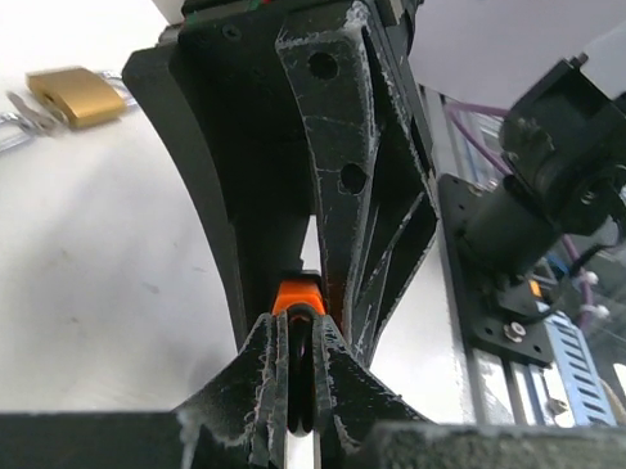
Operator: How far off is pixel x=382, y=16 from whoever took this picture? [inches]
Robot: 5.1 in.
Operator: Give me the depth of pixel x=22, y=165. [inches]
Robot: Estimated at 10.6 in.
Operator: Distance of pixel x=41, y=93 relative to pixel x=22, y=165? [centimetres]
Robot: roughly 6.2 cm
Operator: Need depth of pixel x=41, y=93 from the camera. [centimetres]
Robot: It's about 30.8 cm away.
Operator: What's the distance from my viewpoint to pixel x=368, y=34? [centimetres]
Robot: I'd estimate 12.0 cm.
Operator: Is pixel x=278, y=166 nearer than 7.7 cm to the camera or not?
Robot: nope
